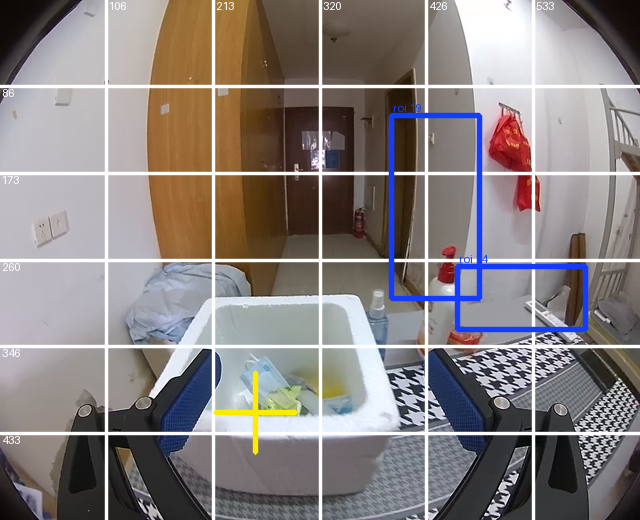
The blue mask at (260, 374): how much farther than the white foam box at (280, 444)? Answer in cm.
approx. 12.3 centimetres

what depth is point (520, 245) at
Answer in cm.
approx. 129.4 centimetres

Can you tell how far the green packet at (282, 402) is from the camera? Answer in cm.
approx. 23.2 centimetres

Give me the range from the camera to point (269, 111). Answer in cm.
approx. 190.2 centimetres

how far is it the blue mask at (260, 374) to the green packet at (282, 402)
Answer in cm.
approx. 4.0 centimetres

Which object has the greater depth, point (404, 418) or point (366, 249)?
point (366, 249)

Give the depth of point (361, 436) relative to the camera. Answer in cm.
approx. 12.6 centimetres

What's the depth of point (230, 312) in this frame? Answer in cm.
approx. 26.6 centimetres

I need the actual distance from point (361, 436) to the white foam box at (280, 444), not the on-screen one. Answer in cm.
approx. 5.0 centimetres

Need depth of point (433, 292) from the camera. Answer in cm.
approx. 35.0 centimetres

